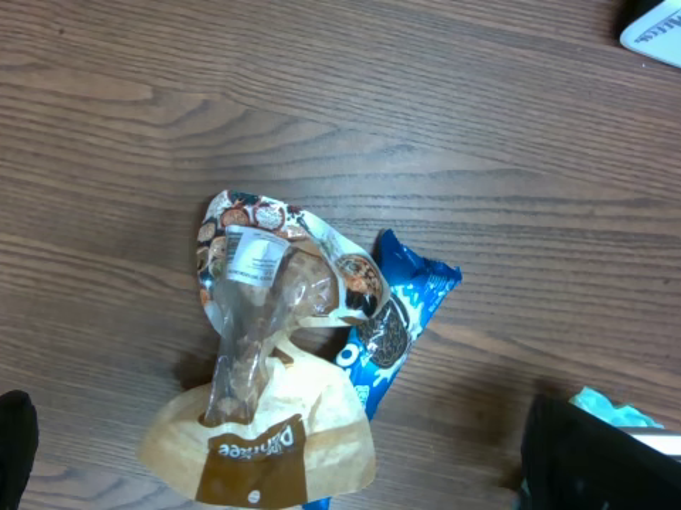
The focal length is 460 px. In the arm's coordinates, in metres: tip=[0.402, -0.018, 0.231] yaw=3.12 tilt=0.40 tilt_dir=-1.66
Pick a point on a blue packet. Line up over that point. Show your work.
Blue packet: pixel (423, 278)
Where the gripper would land: (261, 294)
Gap right in the picture ~ 0.105 m
Gap up in the picture ~ 0.009 m
Picture right, in the arm's axes = (cos(yaw), sin(yaw)) = (cos(3.12), sin(3.12)) = (-1.000, 0.022)
Picture up, in the arm's axes = (-sin(yaw), cos(yaw)) = (-0.022, -1.000)
Move = gap right * picture right + gap up * picture up = 0.105 * (-1.000, 0.022) + 0.009 * (-0.022, -1.000) = (-0.105, -0.007) m
New position = tip + move = (0.402, -0.018) + (-0.105, -0.007) = (0.297, -0.025) m
Distance to move = sqrt((-0.105)**2 + (-0.007)**2) = 0.105 m
Already lined up (within 0.02 m)? 0.105 >= 0.02, so no
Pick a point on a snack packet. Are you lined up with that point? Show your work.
Snack packet: pixel (257, 444)
Where the gripper would land: (261, 294)
Gap right in the picture ~ -0.002 m
Gap up in the picture ~ -0.096 m
Picture right, in the arm's axes = (cos(yaw), sin(yaw)) = (cos(3.12), sin(3.12)) = (-1.000, 0.022)
Picture up, in the arm's axes = (-sin(yaw), cos(yaw)) = (-0.022, -1.000)
Move = gap right * picture right + gap up * picture up = -0.002 * (-1.000, 0.022) + (-0.096) * (-0.022, -1.000) = (0.004, 0.096) m
New position = tip + move = (0.402, -0.018) + (0.004, 0.096) = (0.406, 0.078) m
Distance to move = sqrt(0.004**2 + 0.096**2) = 0.096 m
Lined up (within 0.02 m)? 0.096 >= 0.02, so no
